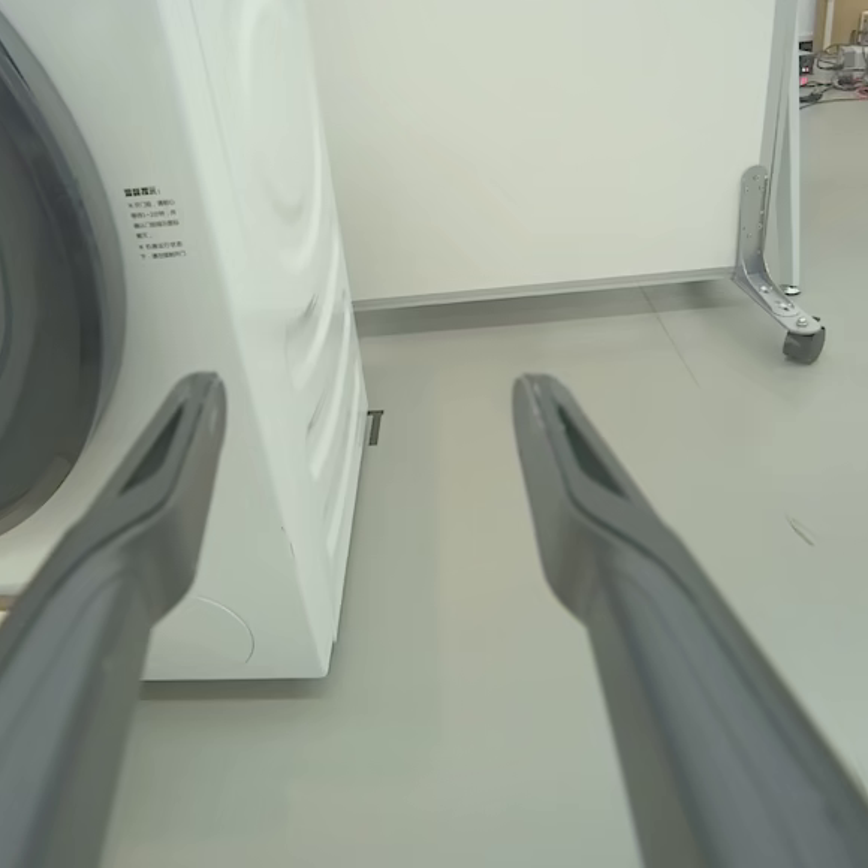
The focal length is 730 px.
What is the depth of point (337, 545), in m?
0.716
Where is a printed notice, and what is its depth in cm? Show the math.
Location: (151, 207)
Opposite edges: (149, 185), (161, 259)
Apparent span = √((161 - 149)² + (259 - 185)²) = 75 px
Real span ≈ 4.4 cm
Depth = focal length × real span / apparent span = 730 × 4.4 / 75 = 42.8 cm
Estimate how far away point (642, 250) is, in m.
1.068
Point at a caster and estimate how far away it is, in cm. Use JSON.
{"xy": [802, 346], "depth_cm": 96.2}
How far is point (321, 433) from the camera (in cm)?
68.2
